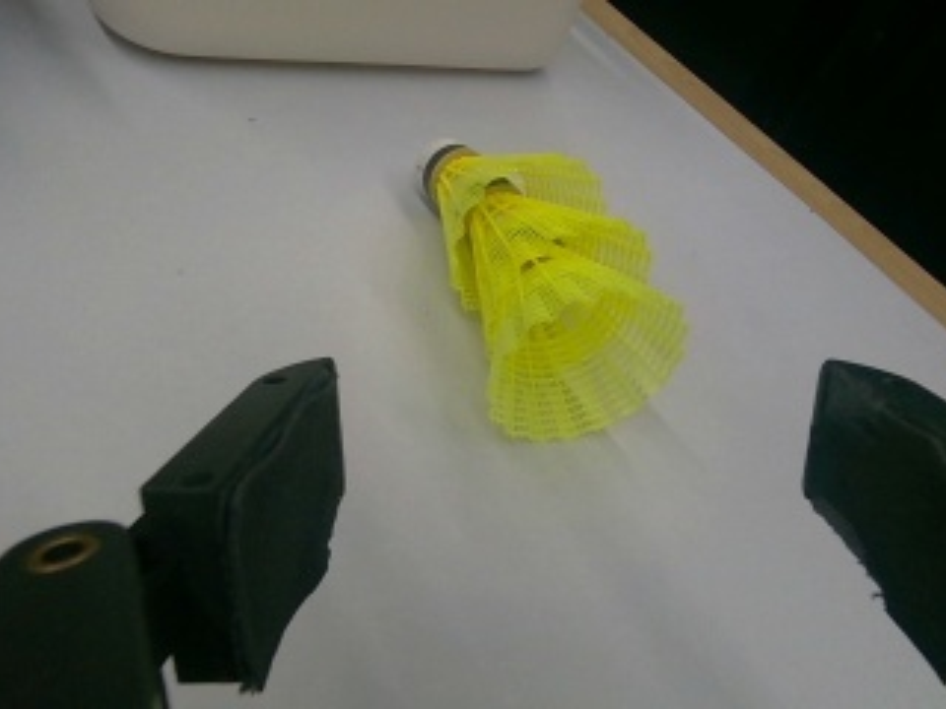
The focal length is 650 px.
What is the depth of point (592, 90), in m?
0.40
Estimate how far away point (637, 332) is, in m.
0.21
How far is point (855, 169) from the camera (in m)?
1.51
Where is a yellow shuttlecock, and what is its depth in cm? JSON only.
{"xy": [548, 258], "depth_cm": 19.9}
